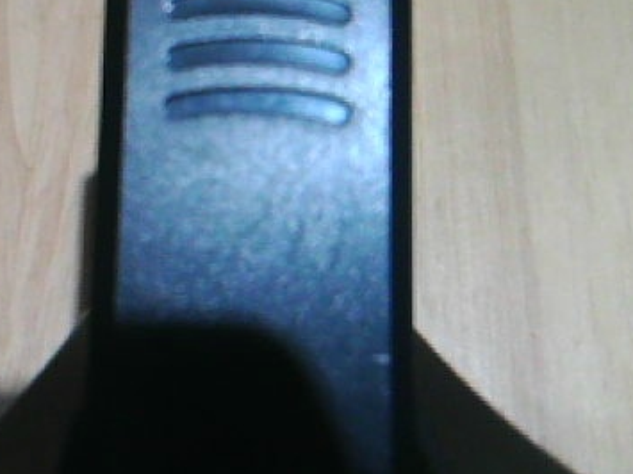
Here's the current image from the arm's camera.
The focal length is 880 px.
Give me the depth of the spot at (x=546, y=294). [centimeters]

17.6 centimeters

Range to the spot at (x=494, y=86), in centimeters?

18.6 centimeters

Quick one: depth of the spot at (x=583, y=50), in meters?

0.190 meters

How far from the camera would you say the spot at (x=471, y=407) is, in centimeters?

9.0 centimeters

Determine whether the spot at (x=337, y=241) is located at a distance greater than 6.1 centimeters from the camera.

yes

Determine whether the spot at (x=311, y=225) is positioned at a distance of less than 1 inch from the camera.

no

